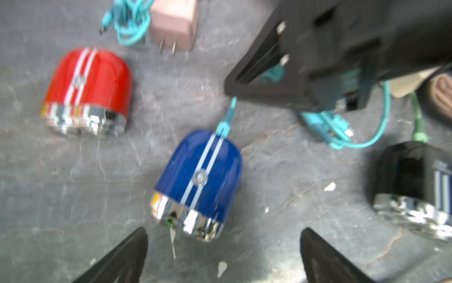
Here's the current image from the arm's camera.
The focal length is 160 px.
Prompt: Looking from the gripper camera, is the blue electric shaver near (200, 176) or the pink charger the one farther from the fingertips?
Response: the pink charger

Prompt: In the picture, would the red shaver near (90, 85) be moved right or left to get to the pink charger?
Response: right

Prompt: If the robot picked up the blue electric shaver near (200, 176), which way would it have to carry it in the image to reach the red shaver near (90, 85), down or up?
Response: up

